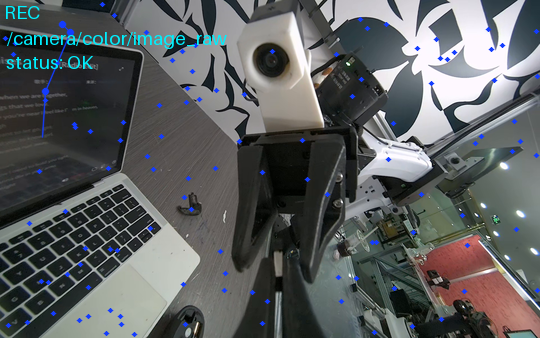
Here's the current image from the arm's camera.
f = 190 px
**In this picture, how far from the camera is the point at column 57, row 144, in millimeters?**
~220 millimetres

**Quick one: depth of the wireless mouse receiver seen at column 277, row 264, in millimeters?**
~88 millimetres

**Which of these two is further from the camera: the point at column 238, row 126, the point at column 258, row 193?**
The point at column 238, row 126

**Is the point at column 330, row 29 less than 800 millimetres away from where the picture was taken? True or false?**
True

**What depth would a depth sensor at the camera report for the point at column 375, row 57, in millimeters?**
~584 millimetres

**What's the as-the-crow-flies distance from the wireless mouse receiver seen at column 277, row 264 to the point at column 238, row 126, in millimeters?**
~715 millimetres

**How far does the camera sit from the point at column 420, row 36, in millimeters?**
~545 millimetres

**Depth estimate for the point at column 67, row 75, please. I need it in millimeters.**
~191 millimetres

